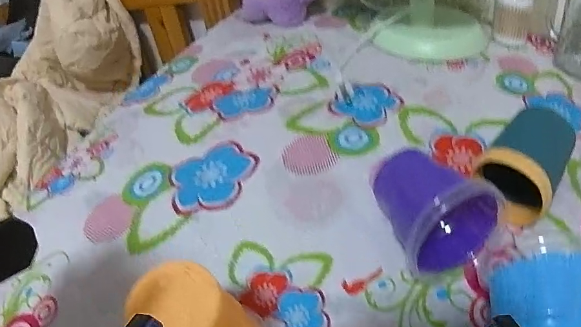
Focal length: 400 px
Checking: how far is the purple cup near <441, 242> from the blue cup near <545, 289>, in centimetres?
That's roughly 9.4 cm.
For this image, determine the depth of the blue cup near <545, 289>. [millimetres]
The blue cup near <545, 289> sits about 173 mm away.
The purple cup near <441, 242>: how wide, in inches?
roughly 2.4 in
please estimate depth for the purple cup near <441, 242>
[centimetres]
Roughly 26.1 cm from the viewpoint.
